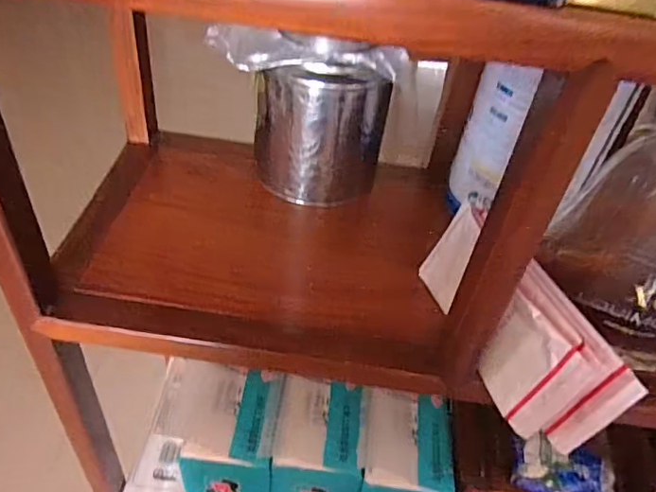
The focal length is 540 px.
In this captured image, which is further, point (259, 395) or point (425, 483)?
point (259, 395)

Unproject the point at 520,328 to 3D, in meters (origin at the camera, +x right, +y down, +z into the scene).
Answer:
(0.128, 0.056, 0.361)

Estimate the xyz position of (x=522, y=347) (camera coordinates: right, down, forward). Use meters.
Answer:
(0.129, 0.068, 0.357)

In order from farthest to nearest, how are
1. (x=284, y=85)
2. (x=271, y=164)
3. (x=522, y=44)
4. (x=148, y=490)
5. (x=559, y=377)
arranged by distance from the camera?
(x=148, y=490) → (x=271, y=164) → (x=284, y=85) → (x=559, y=377) → (x=522, y=44)

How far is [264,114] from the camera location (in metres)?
0.505

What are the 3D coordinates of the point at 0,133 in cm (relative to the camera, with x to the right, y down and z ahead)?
(-19.3, -6.5, 31.9)

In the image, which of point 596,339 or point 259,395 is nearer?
point 596,339

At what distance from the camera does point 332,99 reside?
486mm

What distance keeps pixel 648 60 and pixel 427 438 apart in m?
0.383

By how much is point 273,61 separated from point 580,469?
450mm

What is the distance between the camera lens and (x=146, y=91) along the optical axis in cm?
55.4

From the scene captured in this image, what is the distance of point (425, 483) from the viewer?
18.80 inches

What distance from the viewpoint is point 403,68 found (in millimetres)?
477

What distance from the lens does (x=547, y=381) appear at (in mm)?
338

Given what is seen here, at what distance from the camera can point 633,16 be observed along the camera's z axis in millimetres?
240

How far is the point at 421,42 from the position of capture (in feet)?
0.848

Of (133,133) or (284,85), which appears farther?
(133,133)

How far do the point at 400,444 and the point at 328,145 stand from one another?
0.965ft

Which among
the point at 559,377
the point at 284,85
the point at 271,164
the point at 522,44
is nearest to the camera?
the point at 522,44

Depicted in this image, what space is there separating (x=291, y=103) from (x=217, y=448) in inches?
12.65

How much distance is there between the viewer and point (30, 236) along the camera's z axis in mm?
362

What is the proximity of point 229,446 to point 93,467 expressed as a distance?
6.70 inches

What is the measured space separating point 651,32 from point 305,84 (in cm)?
28.8
